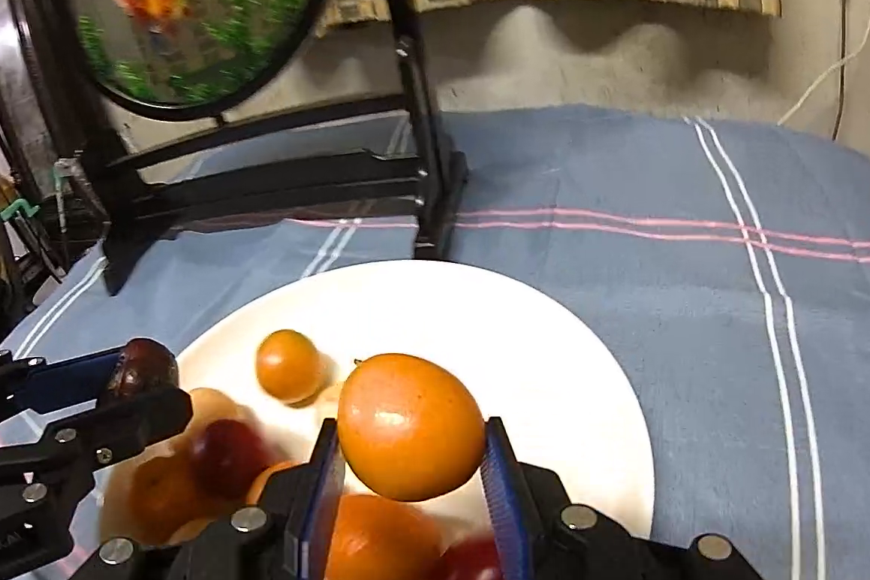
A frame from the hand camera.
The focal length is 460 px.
Q1. Suppose the orange @ (411, 424) stays put and the dark fruit @ (145, 376) is blown toward it. Would the dark fruit @ (145, 376) drift to the right in the photo? Answer in JSON.
A1. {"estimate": "yes"}

Q2. To push the plate @ (572, 365) off the farther of the photo's left and right edges, which side of it do I poke, left or right? Answer in JSON.
A2. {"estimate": "right"}

Q3. If the orange @ (411, 424) were packed so it is in the same image column as the dark fruit @ (145, 376), would that mean pushing it right? Answer in JSON.
A3. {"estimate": "no"}

